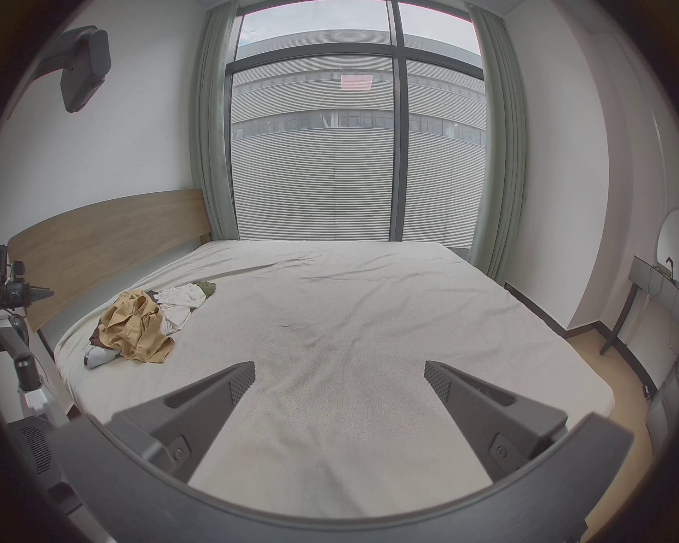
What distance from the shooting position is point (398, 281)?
2.469 feet

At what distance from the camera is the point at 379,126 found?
3.917 feet

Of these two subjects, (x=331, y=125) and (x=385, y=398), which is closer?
(x=385, y=398)

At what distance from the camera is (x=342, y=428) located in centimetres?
25.3

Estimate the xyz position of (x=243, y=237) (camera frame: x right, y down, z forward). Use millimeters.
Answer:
(-874, -317, 1544)

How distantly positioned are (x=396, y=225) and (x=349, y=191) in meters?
0.46

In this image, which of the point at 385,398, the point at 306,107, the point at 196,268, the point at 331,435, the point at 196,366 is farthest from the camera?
the point at 306,107

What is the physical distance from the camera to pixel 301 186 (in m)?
1.40

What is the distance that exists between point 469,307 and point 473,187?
4.028ft

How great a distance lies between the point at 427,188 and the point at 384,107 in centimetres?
74.8

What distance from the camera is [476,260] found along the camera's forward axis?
1293 mm

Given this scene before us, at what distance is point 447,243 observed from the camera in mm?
1413

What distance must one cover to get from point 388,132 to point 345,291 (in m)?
1.34

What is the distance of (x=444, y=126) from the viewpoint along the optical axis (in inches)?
42.04

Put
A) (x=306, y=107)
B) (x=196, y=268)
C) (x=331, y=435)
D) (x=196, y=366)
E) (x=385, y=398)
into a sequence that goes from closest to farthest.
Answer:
(x=331, y=435) < (x=385, y=398) < (x=196, y=366) < (x=196, y=268) < (x=306, y=107)

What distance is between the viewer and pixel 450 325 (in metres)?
0.49

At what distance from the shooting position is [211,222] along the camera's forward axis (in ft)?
4.48

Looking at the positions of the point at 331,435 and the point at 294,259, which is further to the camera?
the point at 294,259

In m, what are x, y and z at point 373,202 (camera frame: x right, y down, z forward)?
(0.282, -0.571, 1.433)

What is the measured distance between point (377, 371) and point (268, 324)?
331mm

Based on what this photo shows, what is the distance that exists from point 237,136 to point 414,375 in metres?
1.94

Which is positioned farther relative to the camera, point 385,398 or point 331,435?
point 385,398

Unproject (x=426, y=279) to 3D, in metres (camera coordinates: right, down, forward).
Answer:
(0.393, 0.033, 0.774)
